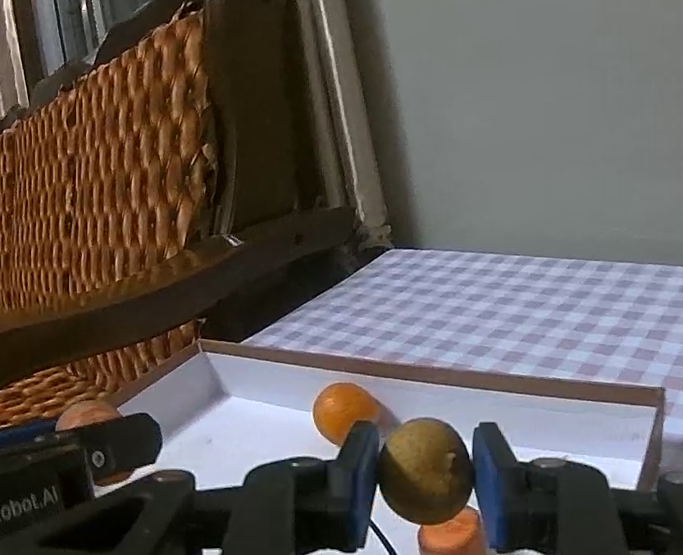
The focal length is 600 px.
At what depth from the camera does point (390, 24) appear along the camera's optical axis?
0.69 metres

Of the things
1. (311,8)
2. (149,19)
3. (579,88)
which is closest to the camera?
(579,88)

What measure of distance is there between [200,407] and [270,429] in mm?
75

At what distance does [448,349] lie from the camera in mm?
459

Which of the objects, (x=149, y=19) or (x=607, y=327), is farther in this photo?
(x=149, y=19)

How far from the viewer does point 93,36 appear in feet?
4.71

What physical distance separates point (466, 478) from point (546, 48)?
546 mm

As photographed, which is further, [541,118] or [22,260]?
[22,260]

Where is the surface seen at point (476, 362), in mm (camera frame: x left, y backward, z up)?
(-96, -425, -61)

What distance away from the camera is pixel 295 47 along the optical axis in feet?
2.33

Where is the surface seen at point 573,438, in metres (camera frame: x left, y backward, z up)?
(-0.117, -0.288, -0.083)

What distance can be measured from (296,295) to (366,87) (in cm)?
27.9

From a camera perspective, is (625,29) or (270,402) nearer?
(270,402)

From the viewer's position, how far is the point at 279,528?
77mm

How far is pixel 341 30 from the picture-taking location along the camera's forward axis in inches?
27.23

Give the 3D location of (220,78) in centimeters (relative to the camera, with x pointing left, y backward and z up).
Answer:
(14.3, -66.6, 22.6)

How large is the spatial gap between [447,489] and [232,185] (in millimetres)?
594

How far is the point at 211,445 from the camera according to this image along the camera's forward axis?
0.39 metres

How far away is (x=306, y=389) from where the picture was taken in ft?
1.30

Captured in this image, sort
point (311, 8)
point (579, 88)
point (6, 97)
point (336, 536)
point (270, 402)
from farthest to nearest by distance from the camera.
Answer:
point (6, 97), point (311, 8), point (579, 88), point (270, 402), point (336, 536)

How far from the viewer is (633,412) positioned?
26.1 centimetres

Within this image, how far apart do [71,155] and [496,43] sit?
789mm

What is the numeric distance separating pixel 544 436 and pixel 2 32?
2.00m
